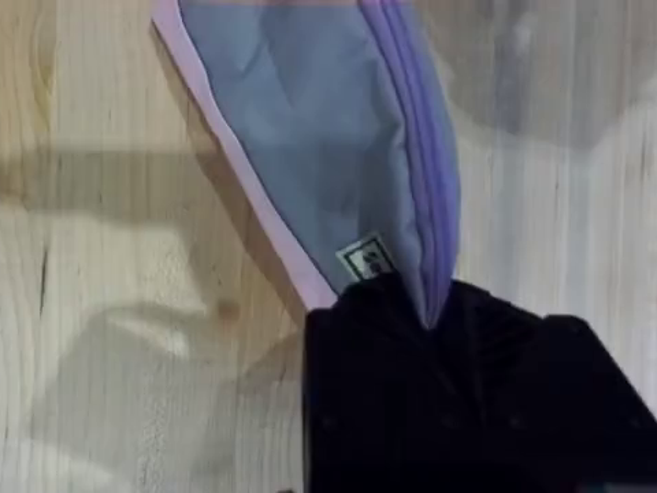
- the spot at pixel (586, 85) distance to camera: 31 centimeters.
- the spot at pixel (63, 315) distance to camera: 22 centimeters.
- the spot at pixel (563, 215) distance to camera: 31 centimeters.
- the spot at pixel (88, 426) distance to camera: 22 centimeters.
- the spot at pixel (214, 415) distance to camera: 24 centimeters.
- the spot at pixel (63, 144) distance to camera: 22 centimeters.
